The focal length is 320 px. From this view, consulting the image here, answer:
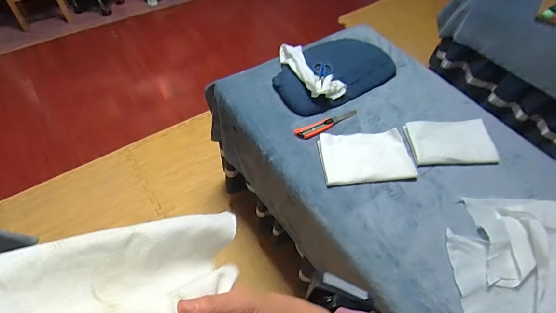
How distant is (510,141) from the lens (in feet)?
2.852

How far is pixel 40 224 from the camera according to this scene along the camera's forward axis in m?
1.349

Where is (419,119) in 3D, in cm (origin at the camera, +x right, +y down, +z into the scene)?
(40.6, -10.6, 93.0)

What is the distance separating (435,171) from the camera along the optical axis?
34.11 inches

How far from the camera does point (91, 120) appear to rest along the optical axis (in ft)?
5.452

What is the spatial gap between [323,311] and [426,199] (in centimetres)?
59.0

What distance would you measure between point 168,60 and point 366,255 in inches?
74.63

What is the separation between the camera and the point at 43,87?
1716mm

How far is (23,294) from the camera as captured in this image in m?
0.229

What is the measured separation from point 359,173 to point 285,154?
0.206 meters

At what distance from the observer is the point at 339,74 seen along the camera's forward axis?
1005 mm

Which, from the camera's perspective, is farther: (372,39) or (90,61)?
(90,61)

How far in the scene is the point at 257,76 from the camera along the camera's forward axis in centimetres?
105.6

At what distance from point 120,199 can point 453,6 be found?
1.704 meters

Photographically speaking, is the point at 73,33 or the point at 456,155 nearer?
the point at 456,155

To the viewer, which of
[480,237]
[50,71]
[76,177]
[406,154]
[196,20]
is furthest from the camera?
[196,20]

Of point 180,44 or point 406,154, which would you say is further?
point 180,44

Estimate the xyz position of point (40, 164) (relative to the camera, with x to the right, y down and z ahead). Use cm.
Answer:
(-109.5, 3.7, 149.3)

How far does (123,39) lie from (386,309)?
82.66 inches

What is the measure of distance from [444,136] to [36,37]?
2189mm

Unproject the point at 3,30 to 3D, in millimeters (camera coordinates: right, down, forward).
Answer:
(-1554, -714, 1829)

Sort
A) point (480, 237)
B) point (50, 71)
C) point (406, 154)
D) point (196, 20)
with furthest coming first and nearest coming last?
point (196, 20) > point (50, 71) > point (406, 154) > point (480, 237)

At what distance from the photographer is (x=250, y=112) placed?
0.949m
